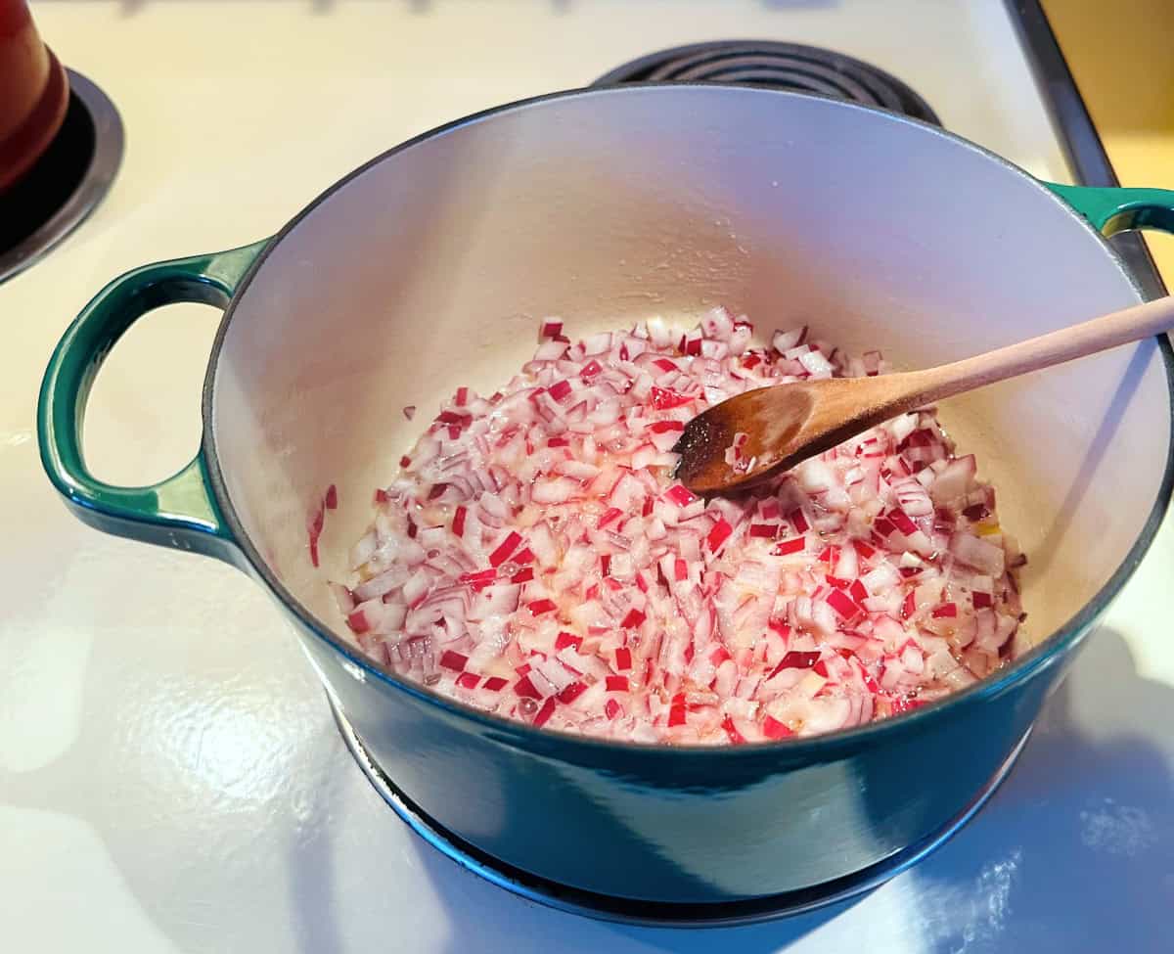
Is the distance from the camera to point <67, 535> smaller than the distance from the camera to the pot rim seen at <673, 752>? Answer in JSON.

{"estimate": false}

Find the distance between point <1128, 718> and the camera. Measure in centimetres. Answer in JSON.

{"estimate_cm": 51.2}

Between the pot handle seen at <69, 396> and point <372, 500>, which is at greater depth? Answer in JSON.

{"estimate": "point <372, 500>"}

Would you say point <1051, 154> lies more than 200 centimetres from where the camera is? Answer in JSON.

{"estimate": false}

